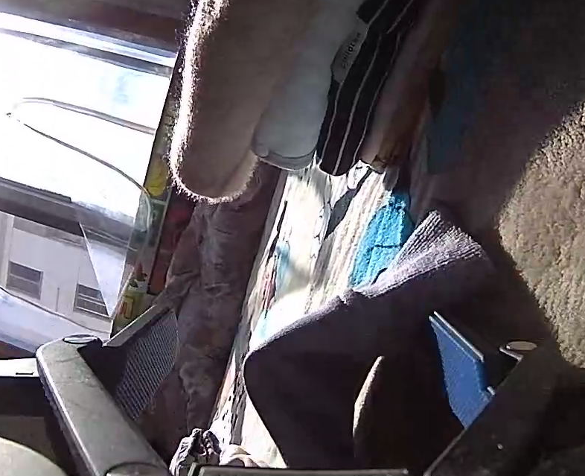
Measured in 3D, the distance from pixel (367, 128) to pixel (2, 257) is 2.07 m.
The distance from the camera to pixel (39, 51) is 1.78 m.
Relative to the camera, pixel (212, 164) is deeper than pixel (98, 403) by 0.25 m.
